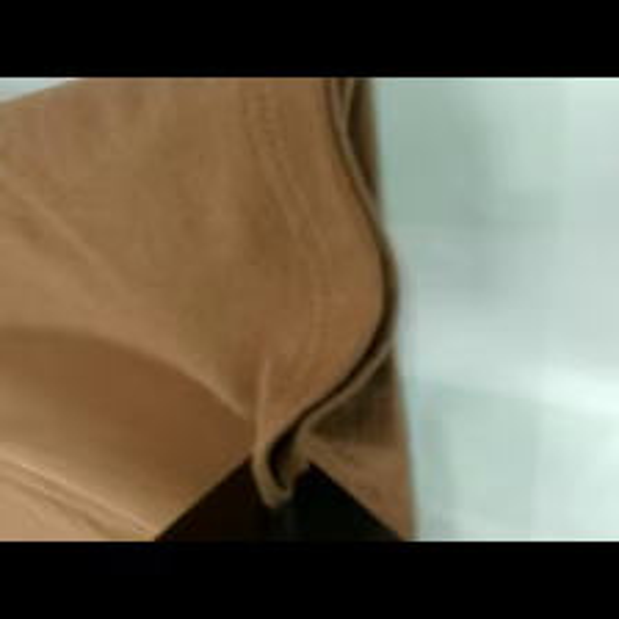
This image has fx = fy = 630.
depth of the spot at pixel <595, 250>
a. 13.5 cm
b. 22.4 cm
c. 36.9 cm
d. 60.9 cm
a.

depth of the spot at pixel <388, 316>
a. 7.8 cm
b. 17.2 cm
b.

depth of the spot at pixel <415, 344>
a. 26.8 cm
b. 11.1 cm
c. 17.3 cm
c.

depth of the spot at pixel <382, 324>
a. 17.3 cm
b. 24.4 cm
a.

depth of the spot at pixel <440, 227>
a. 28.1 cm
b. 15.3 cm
b.

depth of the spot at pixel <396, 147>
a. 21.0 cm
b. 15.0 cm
b.

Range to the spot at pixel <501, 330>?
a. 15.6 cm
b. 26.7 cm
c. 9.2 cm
a.

